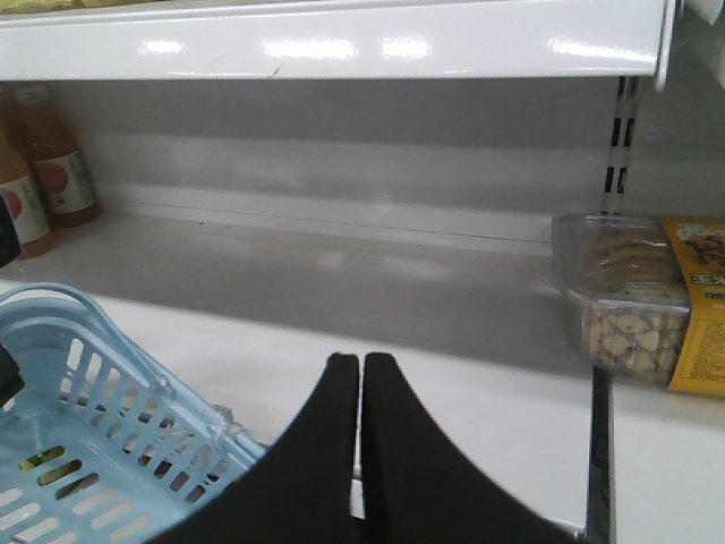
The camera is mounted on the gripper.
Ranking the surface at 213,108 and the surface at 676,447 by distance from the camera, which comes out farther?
the surface at 213,108
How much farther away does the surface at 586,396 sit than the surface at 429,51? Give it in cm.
approx. 21.1cm
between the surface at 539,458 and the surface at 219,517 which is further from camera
the surface at 539,458
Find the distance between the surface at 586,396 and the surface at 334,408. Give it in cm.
approx. 40.1cm
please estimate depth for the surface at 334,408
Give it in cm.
approx. 9.1cm
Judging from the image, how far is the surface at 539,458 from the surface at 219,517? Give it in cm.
approx. 37.4cm
